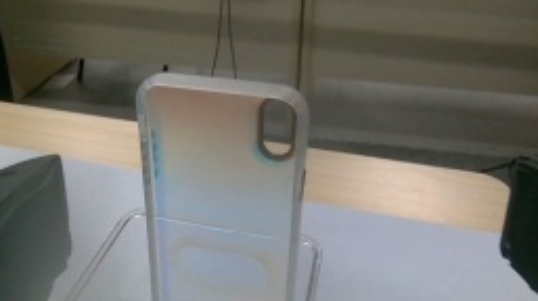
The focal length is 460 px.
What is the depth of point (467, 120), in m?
1.773
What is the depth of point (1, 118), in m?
0.496
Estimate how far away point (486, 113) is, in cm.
180.7
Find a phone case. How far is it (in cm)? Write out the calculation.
Position in the image: (220, 178)
Endpoints: (147, 209), (298, 220)
Apparent size = √((298 - 147)² + (220 - 209)²) = 151 px
Actual size ≈ 7.3 cm
Distance = focal length · actual size / apparent size = 460 · 7.3 / 151 = 22.2 cm
